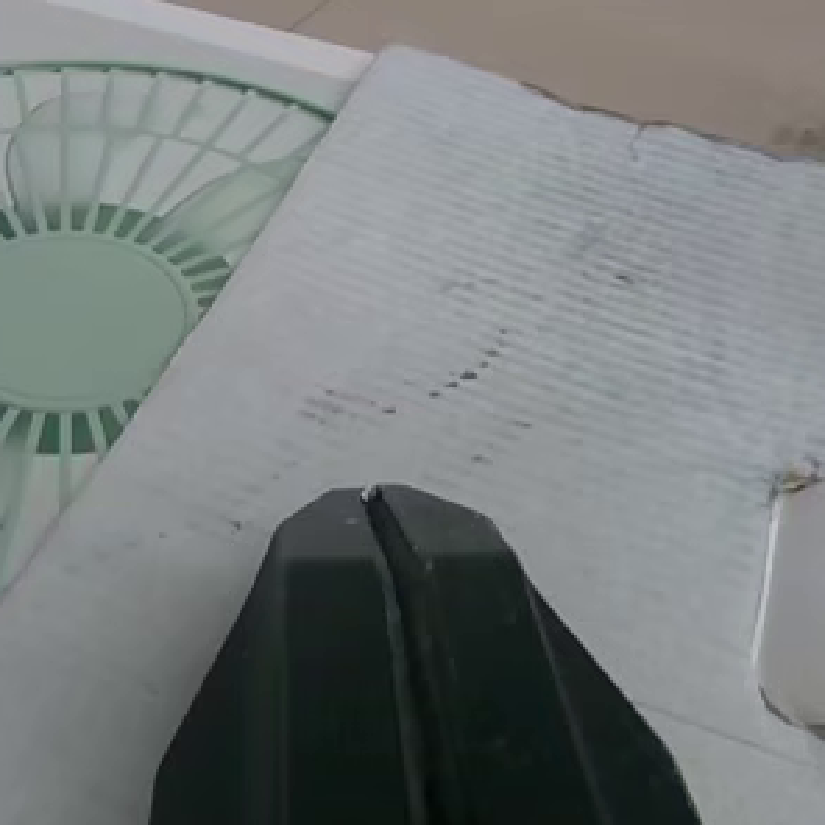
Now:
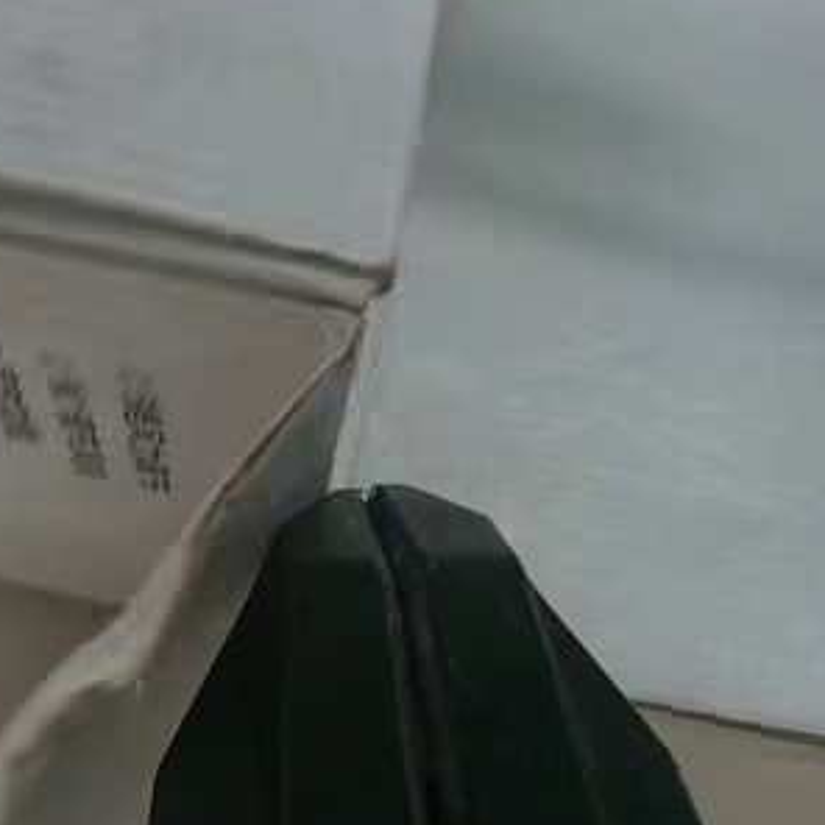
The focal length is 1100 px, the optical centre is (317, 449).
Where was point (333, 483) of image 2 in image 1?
moved
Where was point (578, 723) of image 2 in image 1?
on the gripper
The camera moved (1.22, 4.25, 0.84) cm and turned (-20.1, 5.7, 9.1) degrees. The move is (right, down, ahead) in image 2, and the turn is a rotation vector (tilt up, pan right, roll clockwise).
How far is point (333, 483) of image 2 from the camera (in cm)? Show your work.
Match in image 1: it moved, so can't triangulate
Estimated depth ≈ 9.1 cm
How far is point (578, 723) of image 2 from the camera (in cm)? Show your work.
Match in image 1: it moves with the camera, so can't triangulate
Estimated depth ≈ 6.5 cm
